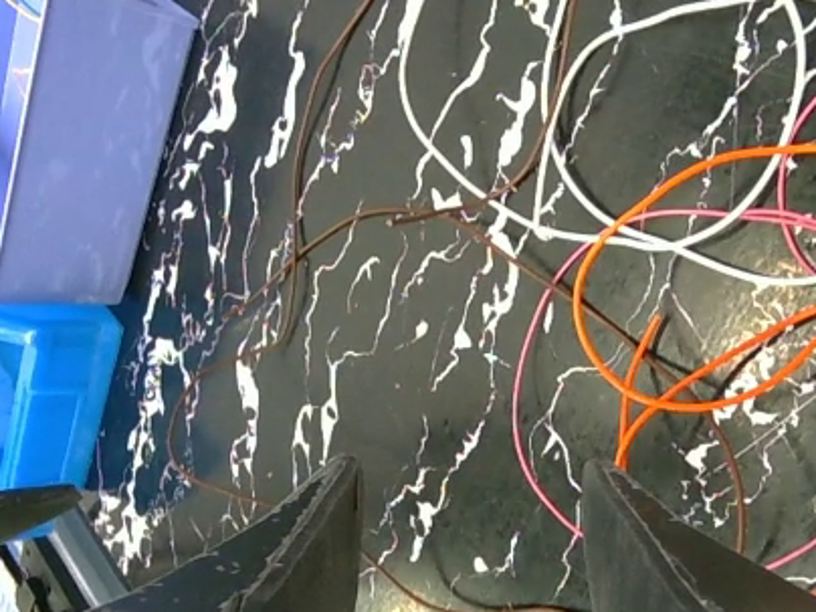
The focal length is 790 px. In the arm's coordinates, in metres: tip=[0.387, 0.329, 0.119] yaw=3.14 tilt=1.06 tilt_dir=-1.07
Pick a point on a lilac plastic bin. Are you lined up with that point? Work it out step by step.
Lilac plastic bin: pixel (25, 126)
Going straight down, the gripper lands at: (710, 437)
Gap right in the picture ≈ -0.297 m
Gap up in the picture ≈ 0.136 m
Picture right, in the arm's axes = (cos(yaw), sin(yaw)) = (cos(3.14), sin(3.14)) = (-1.000, 0.002)
Picture up, in the arm's axes = (-sin(yaw), cos(yaw)) = (-0.002, -1.000)
Move = gap right × picture right + gap up × picture up = -0.297 × (-1.000, 0.002) + 0.136 × (-0.002, -1.000) = (0.297, -0.137) m
New position = tip + move = (0.387, 0.329) + (0.297, -0.137) = (0.684, 0.192) m
Length of the move = √(0.297² + (-0.137)²) = 0.327 m
Lined up (within 0.02 m)? 0.327 ≥ 0.02, so no
